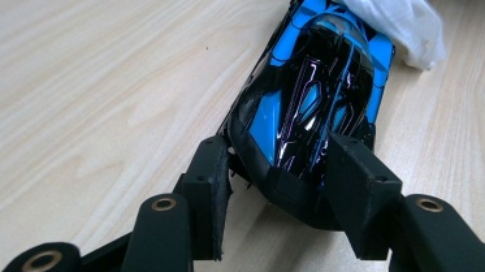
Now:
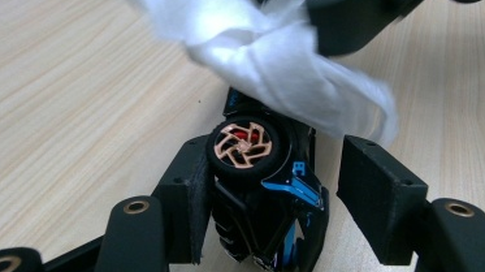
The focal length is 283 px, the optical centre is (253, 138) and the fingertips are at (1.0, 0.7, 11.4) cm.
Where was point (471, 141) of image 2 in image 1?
[462, 111]
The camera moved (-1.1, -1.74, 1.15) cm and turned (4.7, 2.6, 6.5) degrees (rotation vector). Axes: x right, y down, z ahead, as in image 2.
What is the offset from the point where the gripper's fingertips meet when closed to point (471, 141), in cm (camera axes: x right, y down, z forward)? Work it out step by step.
In image 1: (462, 111)
Lens distortion: small
With the camera's turn undone = (462, 111) rotated by (-4.7, -2.6, -6.5) degrees = (438, 113)
Shift in x = 438 - 471 = -33 px
Pixels from centre = 438 - 253 = 185 px
Depth = (focal length × move right - pixels from centre × move ahead) / shift = (283 × (-1.1) - 185 × 1.15) / (-33) = (-311.3 - 212.75) / (-33) = -524.05 / (-33) = 15.9 cm
Right of the camera ≈ 12.4 cm
Down from the camera ≈ 0.2 cm
From the fingertips = (right, down, depth) - fingertips = (12.4, 0.2, 15.9) - (1.0, 0.7, 11.4) = (11.4, -0.5, 4.5) cm
Would the fingertips close on that exact spot? no
